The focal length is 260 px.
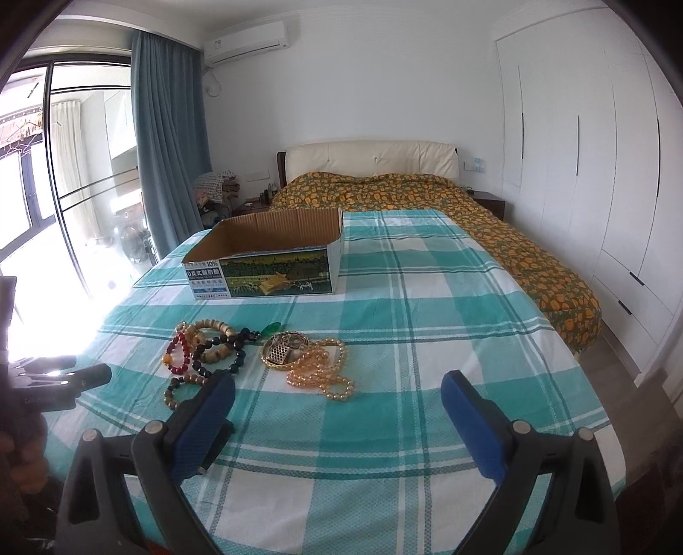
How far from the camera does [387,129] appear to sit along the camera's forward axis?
212.3cm

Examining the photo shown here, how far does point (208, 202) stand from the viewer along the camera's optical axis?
2103 mm

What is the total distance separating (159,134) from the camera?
51.96 inches

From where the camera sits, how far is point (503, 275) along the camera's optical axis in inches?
16.42

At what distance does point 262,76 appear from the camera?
1.841 metres

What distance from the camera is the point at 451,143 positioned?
2136 mm

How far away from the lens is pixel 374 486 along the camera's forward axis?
0.175m

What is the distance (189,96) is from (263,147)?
39.91 inches

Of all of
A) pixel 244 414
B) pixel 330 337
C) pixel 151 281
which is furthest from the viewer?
pixel 151 281

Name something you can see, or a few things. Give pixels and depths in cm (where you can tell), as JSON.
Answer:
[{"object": "blue curtain", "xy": [171, 150], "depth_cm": 147.4}, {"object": "box", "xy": [265, 261], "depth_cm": 40.0}, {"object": "orange floral cover", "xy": [487, 217], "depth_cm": 156.7}, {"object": "gold necklace", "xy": [320, 367]}]

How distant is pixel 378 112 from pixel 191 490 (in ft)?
8.977

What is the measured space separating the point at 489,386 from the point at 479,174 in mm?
2812

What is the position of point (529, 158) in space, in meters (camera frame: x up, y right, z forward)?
(1.287, 1.808, 1.707)

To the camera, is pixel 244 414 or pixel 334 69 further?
pixel 334 69

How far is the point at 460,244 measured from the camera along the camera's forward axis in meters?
0.546

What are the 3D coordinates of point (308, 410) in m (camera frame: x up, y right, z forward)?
(-0.118, -0.029, 0.252)

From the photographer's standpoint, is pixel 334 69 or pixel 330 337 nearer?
pixel 330 337

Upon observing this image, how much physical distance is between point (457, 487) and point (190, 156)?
2.867 m
